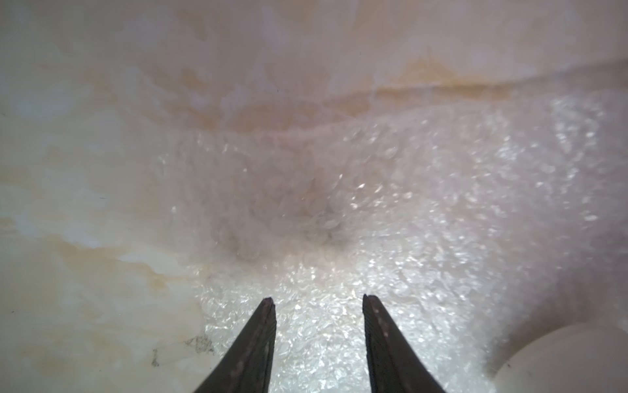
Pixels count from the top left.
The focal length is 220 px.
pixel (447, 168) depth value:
0.104 m
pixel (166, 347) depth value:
0.121 m
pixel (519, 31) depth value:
0.089 m
